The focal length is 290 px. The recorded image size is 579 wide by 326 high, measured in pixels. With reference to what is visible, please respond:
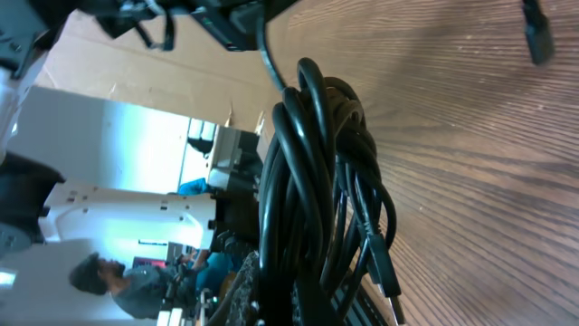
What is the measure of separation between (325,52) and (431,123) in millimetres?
334

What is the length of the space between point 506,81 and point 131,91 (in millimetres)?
892

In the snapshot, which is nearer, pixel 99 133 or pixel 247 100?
pixel 247 100

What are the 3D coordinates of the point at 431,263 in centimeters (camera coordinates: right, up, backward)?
(12.8, -9.0, -25.8)

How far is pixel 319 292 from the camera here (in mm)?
68

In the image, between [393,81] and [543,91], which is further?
[393,81]

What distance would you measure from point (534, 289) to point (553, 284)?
0.011 meters

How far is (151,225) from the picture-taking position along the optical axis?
0.371 meters

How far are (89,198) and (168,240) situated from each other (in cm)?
10.8

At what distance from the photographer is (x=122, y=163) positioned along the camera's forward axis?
3.369 metres

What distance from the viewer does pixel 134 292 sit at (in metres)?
1.639

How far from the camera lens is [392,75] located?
357mm

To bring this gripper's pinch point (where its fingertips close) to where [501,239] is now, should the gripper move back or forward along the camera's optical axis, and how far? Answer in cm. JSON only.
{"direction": "forward", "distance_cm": 11.2}

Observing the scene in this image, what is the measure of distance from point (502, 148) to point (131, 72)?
35.36 inches

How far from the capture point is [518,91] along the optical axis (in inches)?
8.40

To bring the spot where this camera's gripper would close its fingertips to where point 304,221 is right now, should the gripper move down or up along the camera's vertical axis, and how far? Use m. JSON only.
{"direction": "up", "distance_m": 0.018}

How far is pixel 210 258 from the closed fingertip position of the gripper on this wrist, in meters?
1.797

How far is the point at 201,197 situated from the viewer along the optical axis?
1.327 feet

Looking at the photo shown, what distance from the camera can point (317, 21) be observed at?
63.3cm

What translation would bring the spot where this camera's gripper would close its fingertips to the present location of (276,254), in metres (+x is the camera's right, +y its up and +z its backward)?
(-0.003, 0.010, 0.016)

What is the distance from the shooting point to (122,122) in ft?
10.698

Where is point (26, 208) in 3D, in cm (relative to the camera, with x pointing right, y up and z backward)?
(-28.5, -5.2, -31.9)

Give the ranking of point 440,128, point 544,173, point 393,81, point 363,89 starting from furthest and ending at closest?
point 363,89, point 393,81, point 440,128, point 544,173

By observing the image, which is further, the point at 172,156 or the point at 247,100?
the point at 172,156

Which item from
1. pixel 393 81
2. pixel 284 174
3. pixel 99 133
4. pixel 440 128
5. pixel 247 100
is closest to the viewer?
pixel 284 174

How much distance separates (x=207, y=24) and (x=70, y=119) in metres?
3.755

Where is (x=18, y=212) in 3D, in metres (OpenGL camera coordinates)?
(-0.291, -0.055, -0.315)
